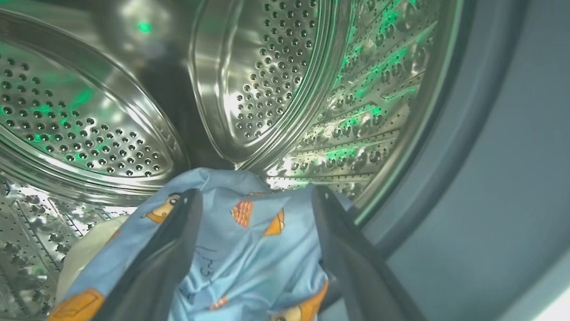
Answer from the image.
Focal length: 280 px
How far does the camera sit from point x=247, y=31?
It's roughly 0.35 meters from the lens.
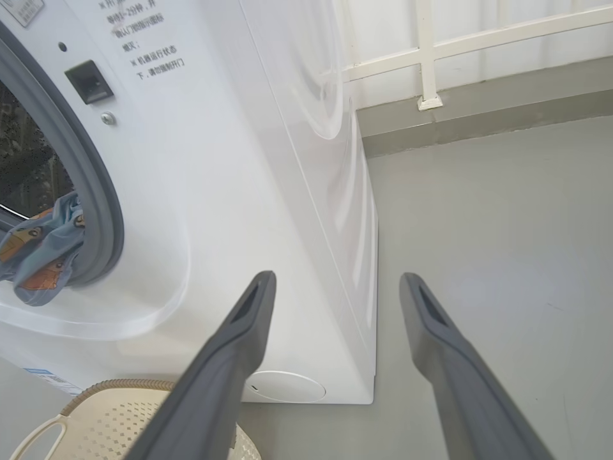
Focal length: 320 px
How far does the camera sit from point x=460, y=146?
It's roughly 0.72 meters from the lens.
